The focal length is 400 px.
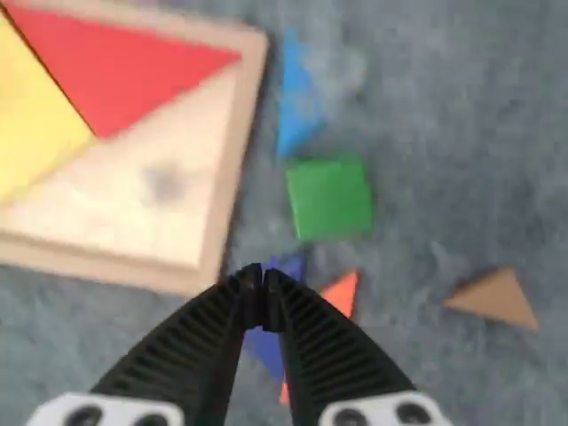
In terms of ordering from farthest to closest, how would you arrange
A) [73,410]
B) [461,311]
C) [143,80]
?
[461,311] > [143,80] > [73,410]

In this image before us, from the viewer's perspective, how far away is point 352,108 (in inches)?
7.01

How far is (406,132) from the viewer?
180 millimetres

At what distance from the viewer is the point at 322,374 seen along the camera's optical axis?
84mm

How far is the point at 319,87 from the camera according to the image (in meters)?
0.18

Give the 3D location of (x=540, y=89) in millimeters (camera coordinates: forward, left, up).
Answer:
(178, -115, 52)

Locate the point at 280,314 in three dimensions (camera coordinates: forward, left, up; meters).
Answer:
(0.107, 0.000, -0.028)

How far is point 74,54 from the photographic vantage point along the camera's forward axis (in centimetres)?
16.4

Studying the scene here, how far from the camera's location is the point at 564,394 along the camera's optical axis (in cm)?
20.4

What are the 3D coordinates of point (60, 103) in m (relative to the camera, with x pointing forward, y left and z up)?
(0.166, 0.090, 0.043)

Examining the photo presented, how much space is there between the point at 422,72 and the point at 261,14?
0.241 ft

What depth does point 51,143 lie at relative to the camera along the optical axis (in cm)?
16.9

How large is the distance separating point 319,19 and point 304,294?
0.12 meters

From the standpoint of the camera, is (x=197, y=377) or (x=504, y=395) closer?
(x=197, y=377)

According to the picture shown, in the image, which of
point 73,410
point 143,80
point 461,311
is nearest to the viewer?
point 73,410

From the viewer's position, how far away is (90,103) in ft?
0.55

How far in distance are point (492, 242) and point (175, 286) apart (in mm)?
148

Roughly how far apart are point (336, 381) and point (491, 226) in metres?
0.14

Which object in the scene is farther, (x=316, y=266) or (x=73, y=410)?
(x=316, y=266)

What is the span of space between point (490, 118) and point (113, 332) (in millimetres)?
201

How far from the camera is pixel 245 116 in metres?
0.17

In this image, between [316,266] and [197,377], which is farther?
[316,266]

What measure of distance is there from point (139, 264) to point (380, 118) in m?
0.12
